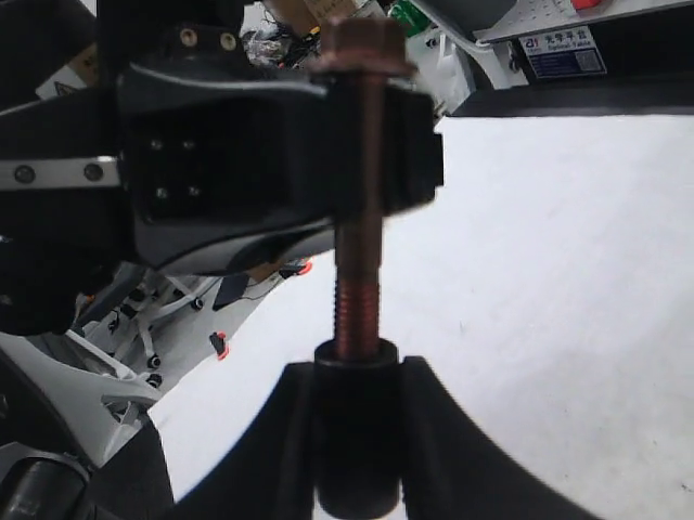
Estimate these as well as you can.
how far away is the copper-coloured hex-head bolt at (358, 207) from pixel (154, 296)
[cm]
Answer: 326
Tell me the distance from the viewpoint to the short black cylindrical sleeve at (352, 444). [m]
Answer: 0.10
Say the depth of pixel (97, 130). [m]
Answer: 0.15
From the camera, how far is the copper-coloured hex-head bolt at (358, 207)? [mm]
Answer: 100
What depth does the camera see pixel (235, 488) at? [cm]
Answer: 7
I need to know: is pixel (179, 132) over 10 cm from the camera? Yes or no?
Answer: Yes.
